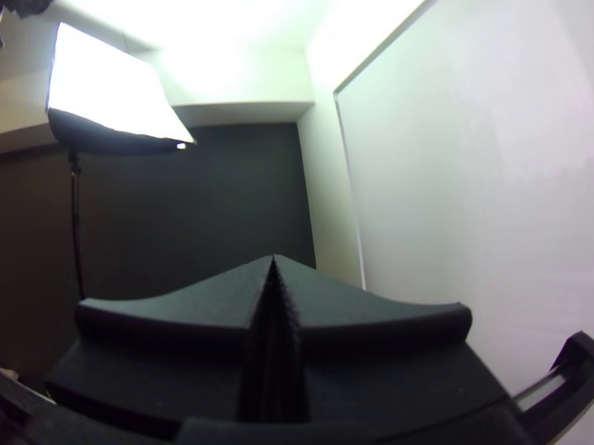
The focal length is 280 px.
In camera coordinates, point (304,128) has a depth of 170 centimetres.
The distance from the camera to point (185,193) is 155 centimetres.
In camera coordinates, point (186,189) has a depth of 155 centimetres.
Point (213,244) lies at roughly 160 centimetres from the camera.
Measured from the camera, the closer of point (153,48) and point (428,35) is point (428,35).
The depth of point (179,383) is 3 centimetres.
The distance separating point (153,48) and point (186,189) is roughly 83 centimetres.
